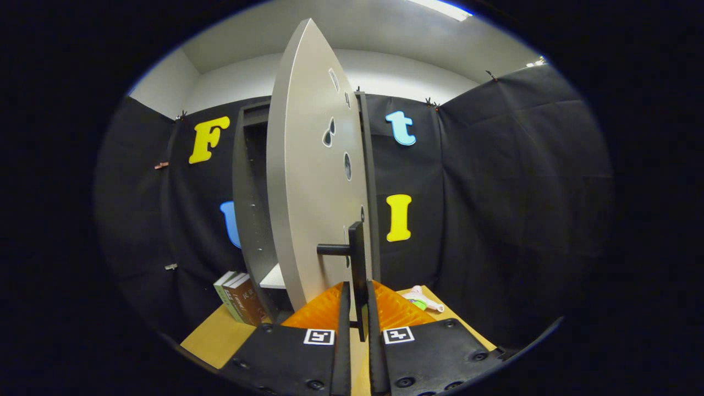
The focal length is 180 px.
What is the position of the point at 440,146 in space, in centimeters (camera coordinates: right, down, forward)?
(61.0, -49.6, 115.5)

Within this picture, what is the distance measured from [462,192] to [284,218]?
1.16 meters

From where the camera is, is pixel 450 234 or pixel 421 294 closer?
pixel 421 294

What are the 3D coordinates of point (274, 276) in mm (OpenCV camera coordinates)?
(-284, 285, 533)

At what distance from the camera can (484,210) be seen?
825 mm

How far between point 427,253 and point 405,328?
1.27m

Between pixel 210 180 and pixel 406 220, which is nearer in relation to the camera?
pixel 210 180

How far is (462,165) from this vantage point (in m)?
0.98

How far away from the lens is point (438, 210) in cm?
117.0

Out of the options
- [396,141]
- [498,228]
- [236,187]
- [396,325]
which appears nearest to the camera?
[396,325]

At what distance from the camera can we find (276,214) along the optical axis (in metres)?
0.10

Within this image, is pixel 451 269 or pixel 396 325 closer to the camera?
pixel 396 325

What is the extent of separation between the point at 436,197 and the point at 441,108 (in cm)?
81.8

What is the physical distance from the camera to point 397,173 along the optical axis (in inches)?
43.00

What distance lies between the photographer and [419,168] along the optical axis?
1.12 metres

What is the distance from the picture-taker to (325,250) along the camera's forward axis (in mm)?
135

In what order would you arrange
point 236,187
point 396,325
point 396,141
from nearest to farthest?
point 396,325, point 236,187, point 396,141

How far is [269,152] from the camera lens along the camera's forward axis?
10.1 centimetres

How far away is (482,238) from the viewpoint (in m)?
0.84

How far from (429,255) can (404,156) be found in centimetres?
81.5

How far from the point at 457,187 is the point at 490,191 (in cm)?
28.1

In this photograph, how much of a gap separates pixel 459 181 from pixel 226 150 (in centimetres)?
143.4

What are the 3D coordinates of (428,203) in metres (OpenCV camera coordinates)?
(0.486, -0.011, 1.152)
